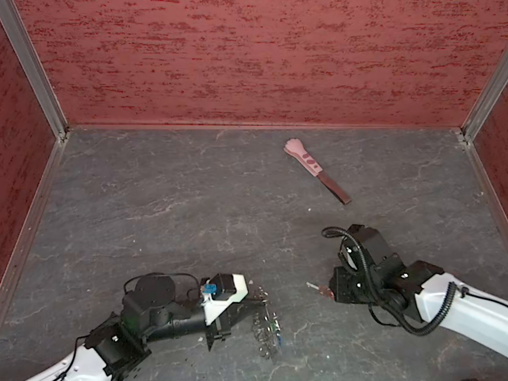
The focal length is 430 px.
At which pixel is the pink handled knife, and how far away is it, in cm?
(293, 147), 115.3 cm
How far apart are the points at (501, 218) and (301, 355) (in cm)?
66.2
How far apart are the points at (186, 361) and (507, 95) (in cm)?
101.4
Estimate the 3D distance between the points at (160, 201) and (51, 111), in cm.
42.8
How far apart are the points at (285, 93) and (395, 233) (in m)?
0.464
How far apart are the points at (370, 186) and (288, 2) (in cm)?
50.3
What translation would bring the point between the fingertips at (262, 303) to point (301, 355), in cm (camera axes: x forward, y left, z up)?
11.8, -8.0, -13.9
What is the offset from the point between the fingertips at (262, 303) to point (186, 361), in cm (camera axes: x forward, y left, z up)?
11.2, 14.4, -14.7
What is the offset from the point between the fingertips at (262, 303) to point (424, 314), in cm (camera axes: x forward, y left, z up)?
-10.8, -22.8, 1.9
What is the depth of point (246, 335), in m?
0.866
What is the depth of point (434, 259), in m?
0.984
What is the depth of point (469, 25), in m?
1.024
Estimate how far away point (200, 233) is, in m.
1.017
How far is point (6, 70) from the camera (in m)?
1.006
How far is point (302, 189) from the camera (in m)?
1.104
